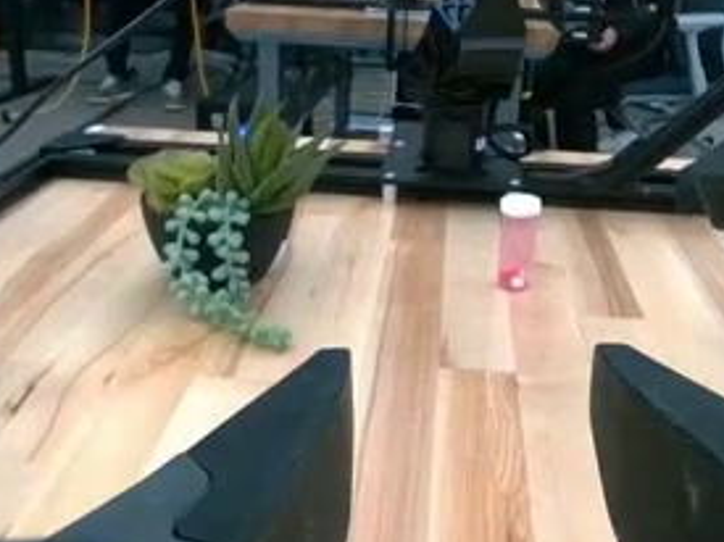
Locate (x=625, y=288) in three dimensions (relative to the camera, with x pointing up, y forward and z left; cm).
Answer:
(-1.2, 59.0, -18.5)

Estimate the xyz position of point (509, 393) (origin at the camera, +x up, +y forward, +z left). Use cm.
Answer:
(-6.6, 46.1, -8.0)

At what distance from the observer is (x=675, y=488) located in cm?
8.0

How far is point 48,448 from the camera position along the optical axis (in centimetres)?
40.6

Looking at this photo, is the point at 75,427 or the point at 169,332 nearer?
the point at 75,427

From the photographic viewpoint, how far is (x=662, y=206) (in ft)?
2.44

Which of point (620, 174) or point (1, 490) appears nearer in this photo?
point (1, 490)

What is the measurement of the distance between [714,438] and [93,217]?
669mm

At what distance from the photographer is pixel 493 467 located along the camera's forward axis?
40.1 cm

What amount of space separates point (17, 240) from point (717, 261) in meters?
0.53

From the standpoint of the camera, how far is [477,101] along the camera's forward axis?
2.414 ft

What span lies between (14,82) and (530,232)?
4.08 meters

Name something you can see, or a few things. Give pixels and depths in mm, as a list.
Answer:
- reddish bottle (519, 243): 579 mm

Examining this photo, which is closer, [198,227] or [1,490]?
[1,490]

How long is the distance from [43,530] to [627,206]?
22.14 inches

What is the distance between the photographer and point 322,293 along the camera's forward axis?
572mm

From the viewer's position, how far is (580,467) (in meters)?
0.40

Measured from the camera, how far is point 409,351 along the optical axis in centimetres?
50.4
